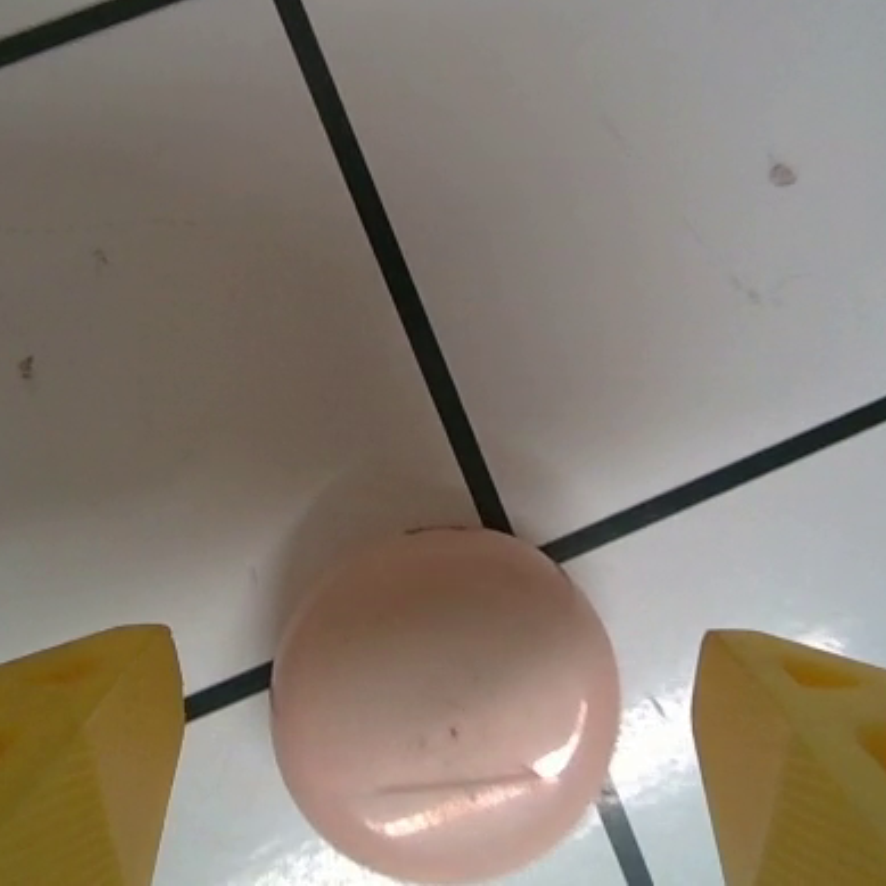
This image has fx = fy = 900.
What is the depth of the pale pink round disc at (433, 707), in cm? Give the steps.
Real size ~ 4.8 cm
Edges: (273, 725), (619, 687)
Size in the image = sqrt((619 - 273)**2 + (725 - 687)**2) = 348 px
Depth = focal length * real size / size in the image = 900 * 4.8 / 348 = 12.4 cm
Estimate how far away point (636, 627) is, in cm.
14.2
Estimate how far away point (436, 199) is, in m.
0.14
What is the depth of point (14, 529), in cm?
13.2
